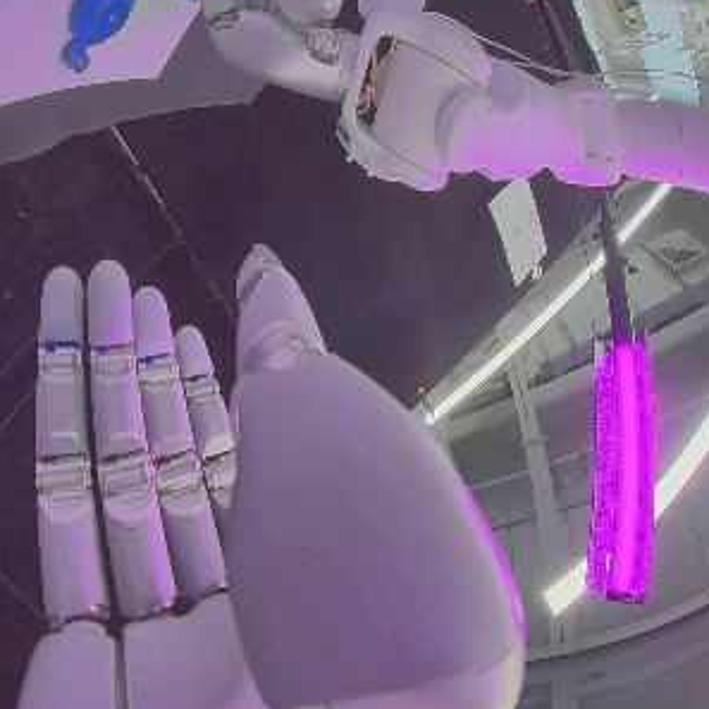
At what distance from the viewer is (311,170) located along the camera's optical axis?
0.958m

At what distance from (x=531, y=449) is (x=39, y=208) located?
302.9 cm

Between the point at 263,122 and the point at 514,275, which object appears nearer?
the point at 263,122

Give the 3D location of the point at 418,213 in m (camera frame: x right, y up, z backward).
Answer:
(0.230, 0.388, -1.090)

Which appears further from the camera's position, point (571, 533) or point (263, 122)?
point (571, 533)

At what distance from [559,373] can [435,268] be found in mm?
3016

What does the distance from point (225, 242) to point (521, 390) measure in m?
2.700

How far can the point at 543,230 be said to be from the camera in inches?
48.06

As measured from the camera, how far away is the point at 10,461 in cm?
37.1

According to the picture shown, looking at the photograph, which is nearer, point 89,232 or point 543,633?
point 89,232

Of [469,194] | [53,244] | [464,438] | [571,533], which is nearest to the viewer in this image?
[53,244]

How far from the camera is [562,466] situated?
8.793 feet

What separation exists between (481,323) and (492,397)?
2.544 meters

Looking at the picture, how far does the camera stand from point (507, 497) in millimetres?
2876

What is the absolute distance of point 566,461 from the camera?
2.657 m

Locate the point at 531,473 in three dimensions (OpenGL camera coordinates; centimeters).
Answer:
(143.2, -71.6, -234.3)

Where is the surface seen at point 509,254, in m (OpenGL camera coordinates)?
(0.619, 0.319, -1.209)

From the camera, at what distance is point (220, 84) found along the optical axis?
1.543 ft

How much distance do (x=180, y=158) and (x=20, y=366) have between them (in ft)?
2.196

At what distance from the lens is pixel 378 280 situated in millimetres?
1119

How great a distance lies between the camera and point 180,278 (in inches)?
34.73

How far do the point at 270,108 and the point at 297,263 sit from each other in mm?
405

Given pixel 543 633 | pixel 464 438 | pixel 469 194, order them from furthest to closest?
pixel 464 438 > pixel 543 633 > pixel 469 194
